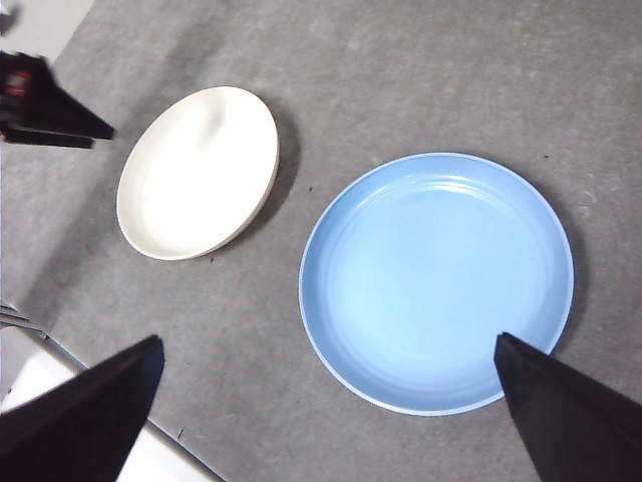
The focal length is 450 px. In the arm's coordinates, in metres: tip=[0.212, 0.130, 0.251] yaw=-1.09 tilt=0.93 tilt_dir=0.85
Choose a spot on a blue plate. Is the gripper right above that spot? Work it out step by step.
Blue plate: pixel (435, 281)
Going straight down, the gripper lands at: (475, 423)
Error right in the picture ≈ -0.013 m
Error up in the picture ≈ 0.100 m
Picture right, in the arm's axes = (cos(yaw), sin(yaw)) = (cos(-1.09), sin(-1.09)) = (0.462, -0.887)
Picture up, in the arm's axes = (-sin(yaw), cos(yaw)) = (0.887, 0.462)
Move = error right × picture right + error up × picture up = -0.013 × (0.462, -0.887) + 0.100 × (0.887, 0.462) = (0.083, 0.058) m
New position = tip + move = (0.212, 0.130) + (0.083, 0.058) = (0.295, 0.188) m
Distance to move = √(0.083² + 0.058²) = 0.101 m
Lined up (within 0.02 m)? 0.101 ≥ 0.02, so no
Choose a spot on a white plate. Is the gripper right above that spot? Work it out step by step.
White plate: pixel (196, 172)
Going straight down, the gripper lands at: (475, 423)
Error right in the picture ≈ -0.258 m
Error up in the picture ≈ 0.263 m
Picture right, in the arm's axes = (cos(yaw), sin(yaw)) = (cos(-1.09), sin(-1.09)) = (0.462, -0.887)
Picture up, in the arm's axes = (-sin(yaw), cos(yaw)) = (0.887, 0.462)
Move = error right × picture right + error up × picture up = -0.258 × (0.462, -0.887) + 0.263 × (0.887, 0.462) = (0.114, 0.350) m
New position = tip + move = (0.212, 0.130) + (0.114, 0.350) = (0.326, 0.480) m
Distance to move = √(0.114² + 0.350²) = 0.368 m
Lined up (within 0.02 m)? 0.368 ≥ 0.02, so no
